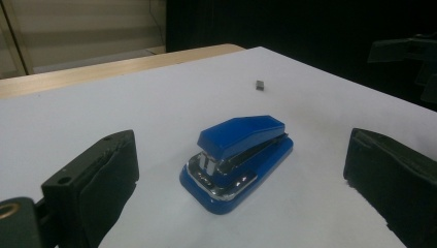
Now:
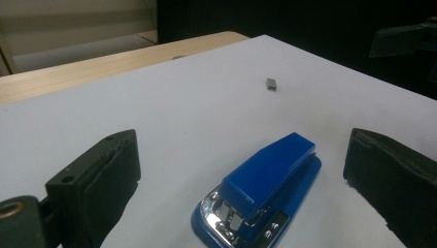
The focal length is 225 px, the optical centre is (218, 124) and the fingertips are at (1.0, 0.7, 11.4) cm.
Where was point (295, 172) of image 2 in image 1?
[267, 144]
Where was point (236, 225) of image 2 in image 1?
[211, 171]
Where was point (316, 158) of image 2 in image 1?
[289, 139]
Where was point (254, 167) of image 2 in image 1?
[225, 127]
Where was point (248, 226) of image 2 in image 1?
[221, 174]
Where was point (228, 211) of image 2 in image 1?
[204, 160]
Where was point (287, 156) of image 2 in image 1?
[254, 125]
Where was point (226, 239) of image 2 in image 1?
[203, 183]
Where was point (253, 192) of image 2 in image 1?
[221, 140]
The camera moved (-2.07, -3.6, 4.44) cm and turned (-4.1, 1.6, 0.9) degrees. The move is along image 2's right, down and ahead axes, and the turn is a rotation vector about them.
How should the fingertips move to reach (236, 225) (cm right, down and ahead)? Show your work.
Match in image 1: (211, 171)
Lens distortion: small
With the camera's turn undone = (211, 171) rotated by (4.1, -1.6, -0.9) degrees = (205, 155)
Parallax in y = 155 - 225 = -70 px
Pixels from centre = 155 - 124 = 31 px
Depth = (focal length * move down - pixels from centre * move ahead) / parallax = (225 * (-3.6) - 31 * 4.44) / (-70) = (-810 - 137.64) / (-70) = -947.64 / (-70) = 13.5 cm
Right of the camera = (x - centre x) * depth / focal length = (236 - 218) * 13.5 / 225 = 1.1 cm
Down from the camera = (y - centre y) * depth / focal length = (225 - 124) * 13.5 / 225 = 6.1 cm
From the fingertips = (right, down, depth) - fingertips = (1.1, 6.1, 13.5) - (1.0, 0.7, 11.4) = (0.1, 5.4, 2.1) cm
Would closing now pinch that exact spot? no
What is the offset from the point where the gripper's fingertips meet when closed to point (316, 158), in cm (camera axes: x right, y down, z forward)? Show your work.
Match in image 1: (289, 139)
Lens distortion: small
With the camera's turn undone = (289, 139) rotated by (4.1, -1.6, -0.9) degrees = (282, 122)
Parallax in y = 122 - 158 = -36 px
Pixels from centre = 122 - 124 = -2 px
Depth = (focal length * move down - pixels from centre * move ahead) / parallax = (225 * (-3.6) - (-2) * 4.44) / (-36) = (-810 - (-8.88)) / (-36) = -801.12 / (-36) = 22.3 cm
Right of the camera = (x - centre x) * depth / focal length = (316 - 218) * 22.3 / 225 = 9.7 cm
Down from the camera = (y - centre y) * depth / focal length = (158 - 124) * 22.3 / 225 = 3.4 cm
From the fingertips = (right, down, depth) - fingertips = (9.7, 3.4, 22.3) - (1.0, 0.7, 11.4) = (8.7, 2.7, 10.9) cm
Would closing now pinch that exact spot? no
